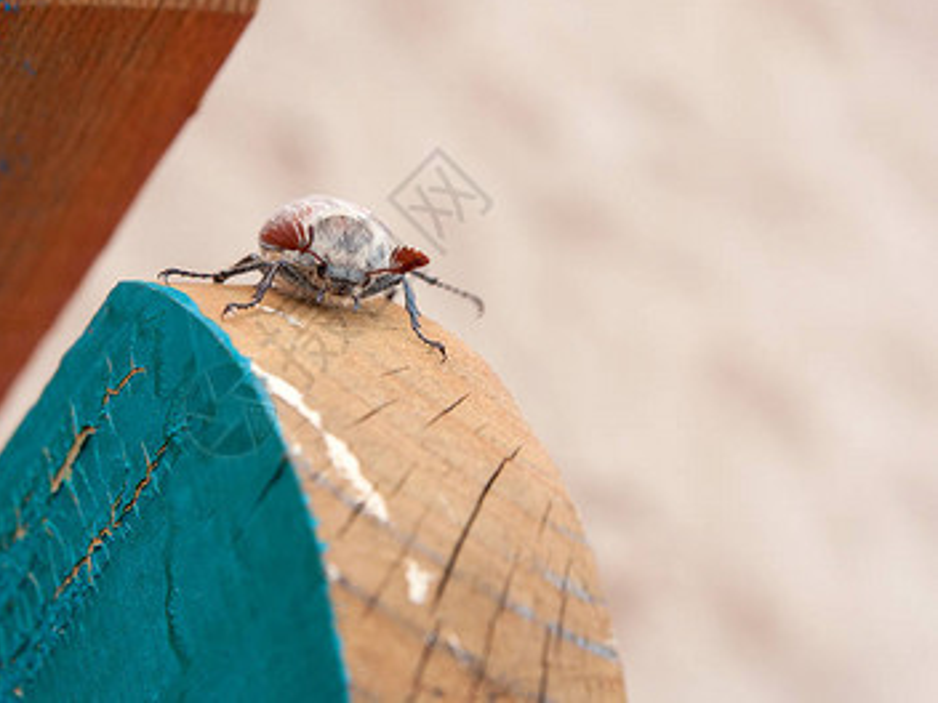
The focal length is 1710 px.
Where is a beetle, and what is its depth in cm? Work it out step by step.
Location: (331, 259)
Edge pixels: (161, 272), (483, 302)
Span in pixels = √((483 − 161)² + (302 − 272)²) = 323 px
Real span ≈ 2.7 cm
Depth = focal length × real span / span in pixels = 1710 × 2.7 / 323 = 14.3 cm
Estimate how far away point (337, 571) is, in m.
0.090
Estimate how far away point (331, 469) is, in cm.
9.3
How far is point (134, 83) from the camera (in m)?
0.119
